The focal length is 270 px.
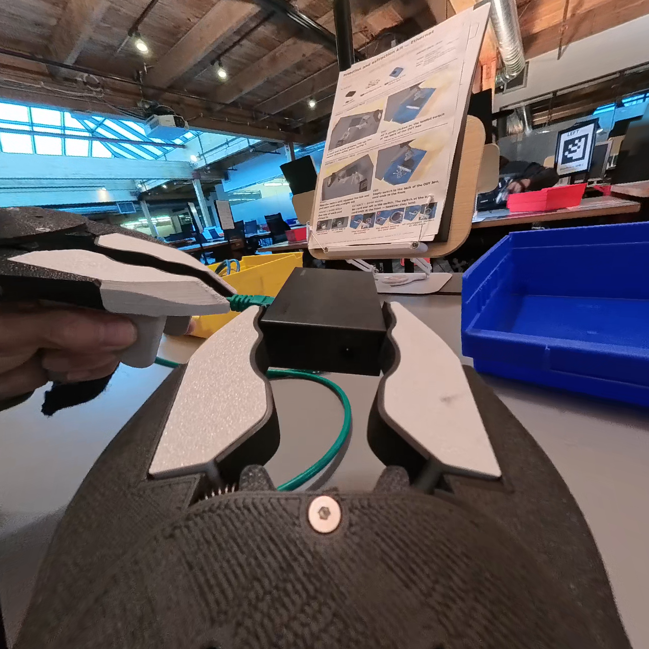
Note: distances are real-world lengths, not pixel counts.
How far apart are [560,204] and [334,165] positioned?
1.49 m

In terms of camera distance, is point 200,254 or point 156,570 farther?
point 200,254

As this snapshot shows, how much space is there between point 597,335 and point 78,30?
5332mm

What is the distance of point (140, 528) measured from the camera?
0.168ft

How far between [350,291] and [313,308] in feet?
0.10

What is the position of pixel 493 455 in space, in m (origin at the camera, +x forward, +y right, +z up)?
(0.064, 0.040, -0.031)

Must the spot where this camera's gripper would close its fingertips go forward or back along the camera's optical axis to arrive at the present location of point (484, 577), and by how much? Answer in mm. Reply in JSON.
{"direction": "back", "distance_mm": 102}

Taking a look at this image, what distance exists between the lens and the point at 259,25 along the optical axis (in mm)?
3786

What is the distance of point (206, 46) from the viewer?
3.62 metres

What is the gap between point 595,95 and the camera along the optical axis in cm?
496.0

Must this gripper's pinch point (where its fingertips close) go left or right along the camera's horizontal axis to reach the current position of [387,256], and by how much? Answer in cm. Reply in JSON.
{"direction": "right", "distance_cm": 11.9}

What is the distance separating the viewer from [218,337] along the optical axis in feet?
0.34

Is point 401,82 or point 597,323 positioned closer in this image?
point 597,323

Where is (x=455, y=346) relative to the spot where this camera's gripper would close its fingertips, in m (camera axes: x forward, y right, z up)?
(0.189, 0.160, -0.036)

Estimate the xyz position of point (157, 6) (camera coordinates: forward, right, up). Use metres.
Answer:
(3.238, -1.992, 3.785)

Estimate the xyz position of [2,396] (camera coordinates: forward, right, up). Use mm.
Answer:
(157, -186, -41)

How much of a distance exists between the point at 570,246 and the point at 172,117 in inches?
234.41

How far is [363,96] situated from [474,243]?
4.195 ft

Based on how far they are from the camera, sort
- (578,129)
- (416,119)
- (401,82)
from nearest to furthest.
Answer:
(416,119), (401,82), (578,129)

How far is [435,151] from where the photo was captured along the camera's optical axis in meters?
0.47

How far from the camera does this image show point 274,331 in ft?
0.38

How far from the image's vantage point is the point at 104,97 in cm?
425.7

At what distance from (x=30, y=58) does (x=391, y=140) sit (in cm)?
523.9

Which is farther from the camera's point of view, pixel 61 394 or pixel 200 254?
pixel 200 254

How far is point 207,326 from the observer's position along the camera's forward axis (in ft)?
1.51

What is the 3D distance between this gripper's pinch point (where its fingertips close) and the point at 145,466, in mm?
101

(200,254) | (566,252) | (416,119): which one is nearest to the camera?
(566,252)
